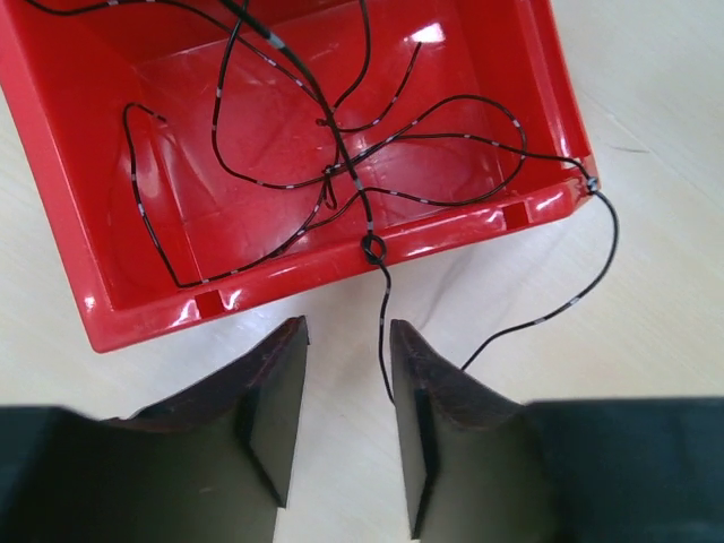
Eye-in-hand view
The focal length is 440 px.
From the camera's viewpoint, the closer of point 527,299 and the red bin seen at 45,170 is the red bin seen at 45,170.
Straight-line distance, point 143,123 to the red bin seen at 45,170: 6.7 cm.
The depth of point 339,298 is 20.1 cm.
